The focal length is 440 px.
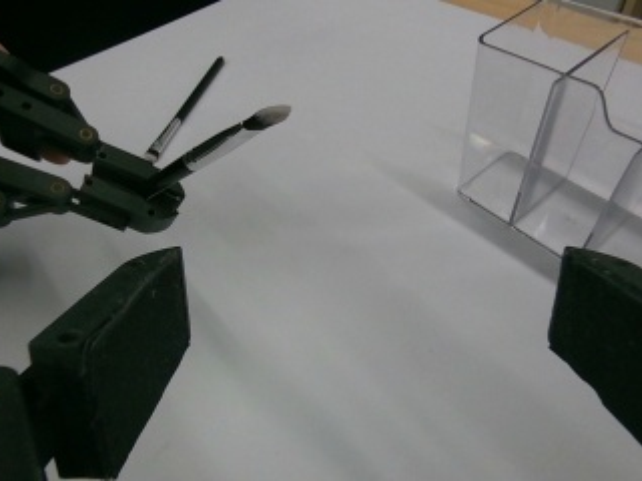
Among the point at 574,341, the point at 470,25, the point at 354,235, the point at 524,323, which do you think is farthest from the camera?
the point at 470,25

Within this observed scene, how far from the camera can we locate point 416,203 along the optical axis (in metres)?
0.28

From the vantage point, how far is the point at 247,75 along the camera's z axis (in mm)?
404

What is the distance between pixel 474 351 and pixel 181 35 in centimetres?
44.4

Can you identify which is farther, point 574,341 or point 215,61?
point 215,61

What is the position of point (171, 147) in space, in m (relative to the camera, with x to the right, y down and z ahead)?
(-0.118, -0.074, 0.347)

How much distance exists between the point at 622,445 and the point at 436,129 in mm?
225

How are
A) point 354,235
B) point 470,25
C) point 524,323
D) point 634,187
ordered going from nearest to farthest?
point 634,187 → point 524,323 → point 354,235 → point 470,25

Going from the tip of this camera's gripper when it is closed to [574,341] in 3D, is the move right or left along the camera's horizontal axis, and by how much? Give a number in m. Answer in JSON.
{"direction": "right", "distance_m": 0.042}

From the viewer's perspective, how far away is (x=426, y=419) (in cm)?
19.3

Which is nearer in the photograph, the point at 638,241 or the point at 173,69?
the point at 638,241

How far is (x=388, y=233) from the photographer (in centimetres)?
26.5

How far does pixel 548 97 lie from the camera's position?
18.7 centimetres

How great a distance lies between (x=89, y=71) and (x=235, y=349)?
0.37 metres

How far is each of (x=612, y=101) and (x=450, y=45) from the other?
0.675 ft

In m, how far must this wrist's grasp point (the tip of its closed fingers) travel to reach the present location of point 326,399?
0.12

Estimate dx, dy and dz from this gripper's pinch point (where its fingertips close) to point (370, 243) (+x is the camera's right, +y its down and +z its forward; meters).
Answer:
(0.018, -0.007, 0.149)

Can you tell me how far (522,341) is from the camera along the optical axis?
21.1 centimetres

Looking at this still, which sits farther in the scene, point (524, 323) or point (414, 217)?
point (414, 217)

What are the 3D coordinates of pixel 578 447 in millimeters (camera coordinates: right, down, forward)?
(108, 87, 178)

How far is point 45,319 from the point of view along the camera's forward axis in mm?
253

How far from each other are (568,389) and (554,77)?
0.14 meters

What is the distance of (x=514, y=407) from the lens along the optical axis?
192mm

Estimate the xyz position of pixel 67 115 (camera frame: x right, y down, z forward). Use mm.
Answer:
(-107, -53, 185)

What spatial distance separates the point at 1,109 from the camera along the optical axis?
0.572 ft

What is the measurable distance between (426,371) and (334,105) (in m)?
0.23

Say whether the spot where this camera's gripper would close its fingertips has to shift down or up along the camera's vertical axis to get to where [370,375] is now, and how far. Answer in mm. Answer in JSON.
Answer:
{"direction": "down", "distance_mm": 57}
